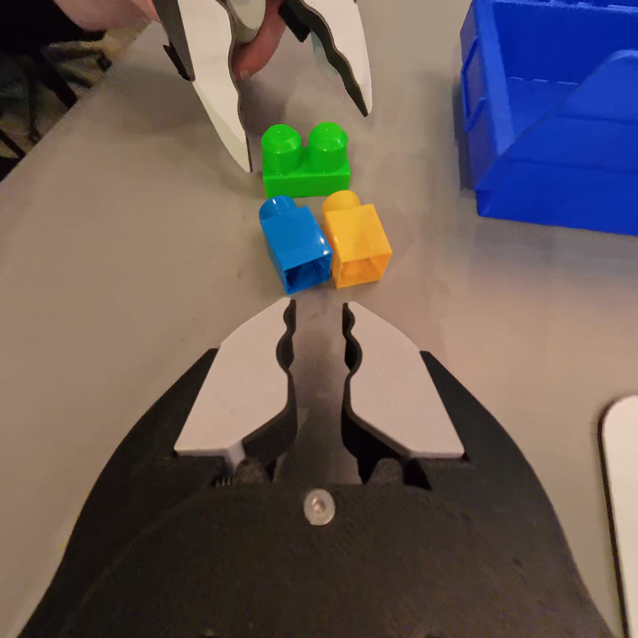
> How far is the surface at <554, 87> from where the picture was taken? Roughly is fine.
10 in
> Check whether the distance from the camera to the surface at <322, 249> is below 10 in. (yes/no)
yes
> Which of these two is further from the camera: the surface at <339, 374>, the surface at <14, 199>?
the surface at <14, 199>
> What's the range from the camera to the surface at <170, 188>? Roughly is fine.
8 in
